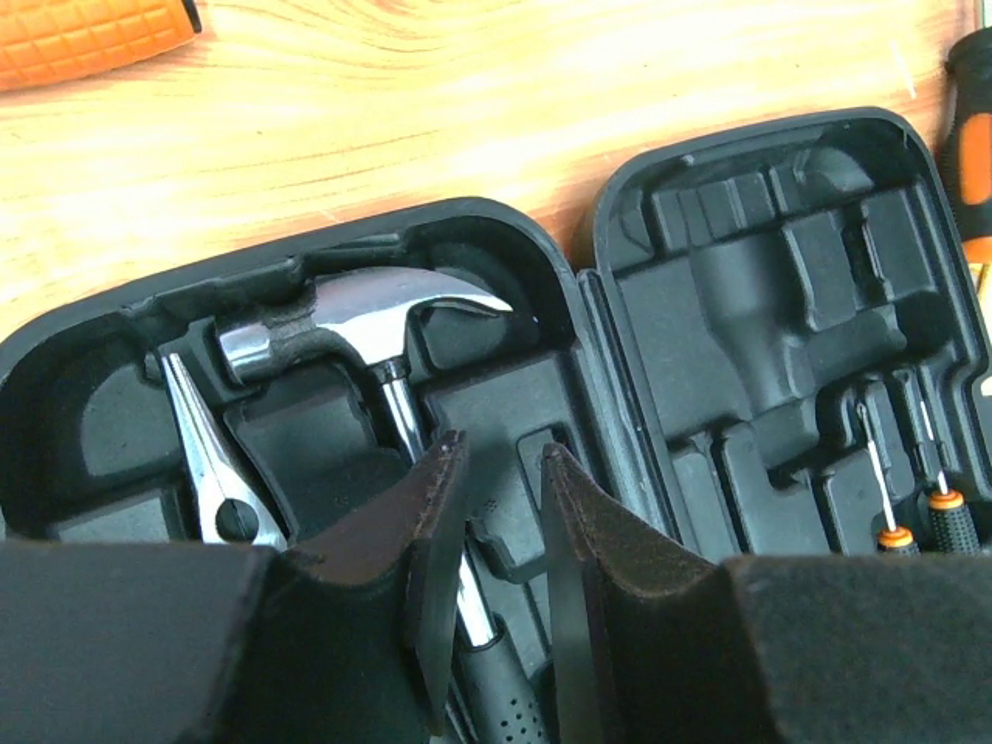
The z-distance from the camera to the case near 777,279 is 210 millimetres.
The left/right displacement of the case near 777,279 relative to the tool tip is 94 millimetres to the right.
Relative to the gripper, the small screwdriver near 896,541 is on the right.
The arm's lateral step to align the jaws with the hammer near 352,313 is 39 millimetres to the left.
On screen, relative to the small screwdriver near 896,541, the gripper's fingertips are higher.
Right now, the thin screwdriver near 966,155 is 249 millimetres from the gripper tips.
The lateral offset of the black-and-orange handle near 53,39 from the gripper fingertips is 105 millimetres to the left.
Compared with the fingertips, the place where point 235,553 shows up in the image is lower.
